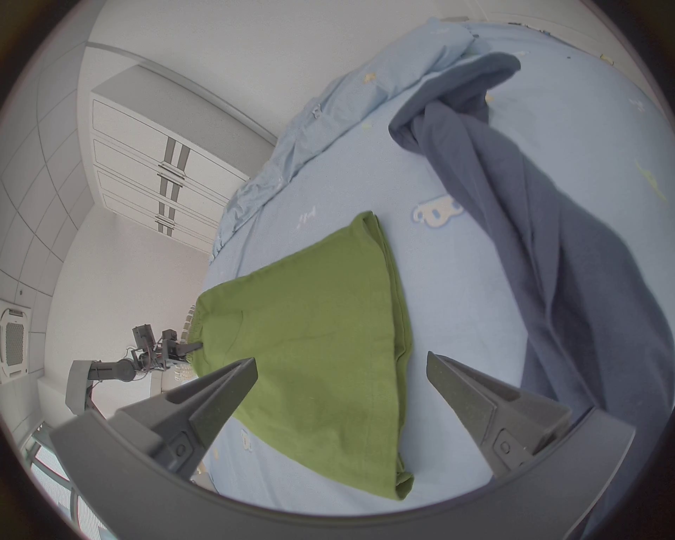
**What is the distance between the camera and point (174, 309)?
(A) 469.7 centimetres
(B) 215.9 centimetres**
(B)

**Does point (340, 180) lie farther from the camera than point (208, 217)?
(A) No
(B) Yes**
(A)

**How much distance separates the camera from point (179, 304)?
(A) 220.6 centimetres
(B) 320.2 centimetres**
(A)

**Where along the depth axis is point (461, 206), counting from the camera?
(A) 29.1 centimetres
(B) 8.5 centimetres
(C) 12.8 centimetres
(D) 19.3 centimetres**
(C)

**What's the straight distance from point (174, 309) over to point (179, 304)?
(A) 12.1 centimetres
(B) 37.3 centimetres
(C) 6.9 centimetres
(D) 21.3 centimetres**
(A)

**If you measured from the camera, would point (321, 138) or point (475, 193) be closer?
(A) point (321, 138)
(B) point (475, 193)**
(B)

